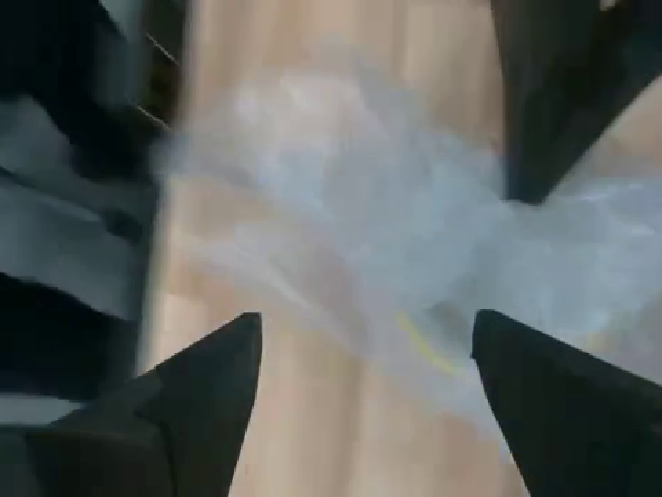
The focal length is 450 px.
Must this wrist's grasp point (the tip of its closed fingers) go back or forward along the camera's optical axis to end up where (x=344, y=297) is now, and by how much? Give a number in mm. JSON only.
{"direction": "forward", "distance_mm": 175}

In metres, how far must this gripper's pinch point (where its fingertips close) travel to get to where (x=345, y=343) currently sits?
0.177

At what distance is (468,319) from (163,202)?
0.216 meters

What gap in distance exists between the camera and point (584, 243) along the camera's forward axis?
266mm

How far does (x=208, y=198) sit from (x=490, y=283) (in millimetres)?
190

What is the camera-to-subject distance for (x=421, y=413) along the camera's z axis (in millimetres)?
272

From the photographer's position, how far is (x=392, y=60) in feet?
0.952

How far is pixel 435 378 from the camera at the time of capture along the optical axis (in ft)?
0.894

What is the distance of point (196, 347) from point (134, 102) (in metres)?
0.242

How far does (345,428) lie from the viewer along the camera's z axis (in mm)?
278

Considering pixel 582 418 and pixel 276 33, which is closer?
pixel 582 418

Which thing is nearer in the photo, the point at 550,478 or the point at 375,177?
the point at 550,478

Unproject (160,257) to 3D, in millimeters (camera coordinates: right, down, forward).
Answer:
(-117, 6, 305)

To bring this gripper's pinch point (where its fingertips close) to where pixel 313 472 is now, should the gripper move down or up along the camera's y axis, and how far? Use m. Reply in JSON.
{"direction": "down", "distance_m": 0.122}

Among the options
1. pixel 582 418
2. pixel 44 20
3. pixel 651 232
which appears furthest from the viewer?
pixel 44 20

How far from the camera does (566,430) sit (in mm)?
72

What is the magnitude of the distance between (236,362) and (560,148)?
13.0 cm

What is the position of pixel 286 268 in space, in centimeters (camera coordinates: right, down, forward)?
(-2.9, 1.3, 29.1)

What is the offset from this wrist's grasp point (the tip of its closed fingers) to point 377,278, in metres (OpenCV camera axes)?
(0.020, 0.000, 0.172)

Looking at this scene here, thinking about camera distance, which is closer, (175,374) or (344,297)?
(175,374)

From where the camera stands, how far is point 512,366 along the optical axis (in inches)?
3.47

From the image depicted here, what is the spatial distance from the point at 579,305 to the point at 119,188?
31.1cm

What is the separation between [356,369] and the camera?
28.0cm

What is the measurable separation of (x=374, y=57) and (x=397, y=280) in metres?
0.146

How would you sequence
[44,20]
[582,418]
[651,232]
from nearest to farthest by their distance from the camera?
[582,418] → [651,232] → [44,20]

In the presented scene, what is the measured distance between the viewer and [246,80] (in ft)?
0.998

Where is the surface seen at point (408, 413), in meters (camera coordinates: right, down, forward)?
(0.047, 0.101, 0.273)
